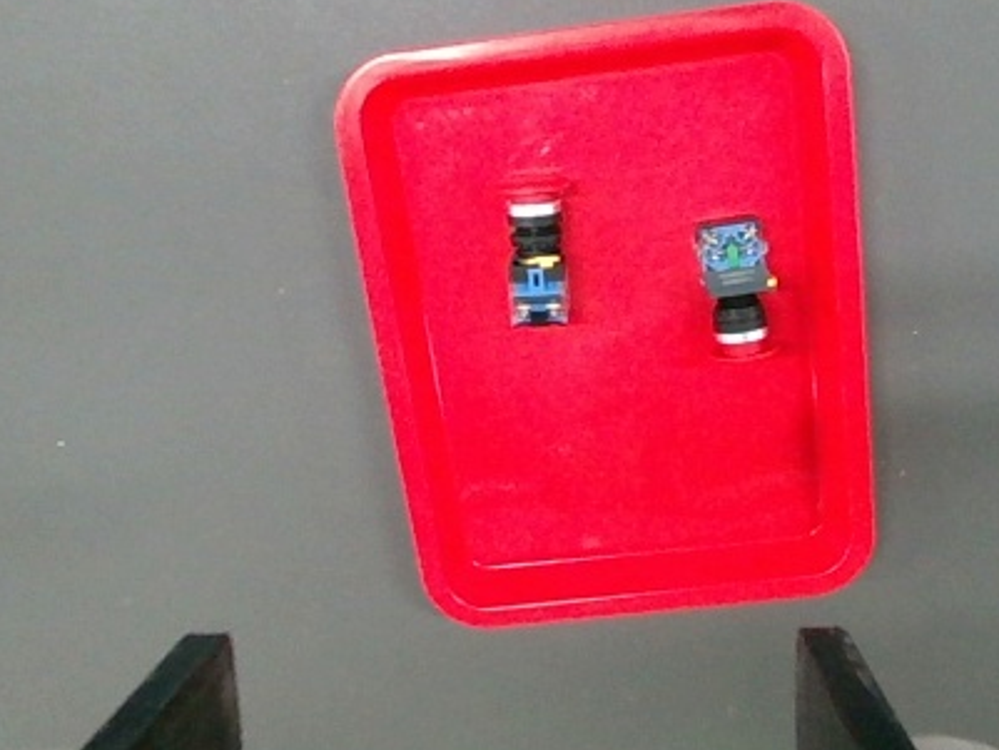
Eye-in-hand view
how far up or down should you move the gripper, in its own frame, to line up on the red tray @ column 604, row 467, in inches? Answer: down: 2.2 inches
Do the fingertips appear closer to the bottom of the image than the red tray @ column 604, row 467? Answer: yes
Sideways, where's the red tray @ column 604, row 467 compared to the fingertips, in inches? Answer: right: 0.9 inches
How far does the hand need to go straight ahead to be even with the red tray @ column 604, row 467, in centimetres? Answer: 40.9 centimetres
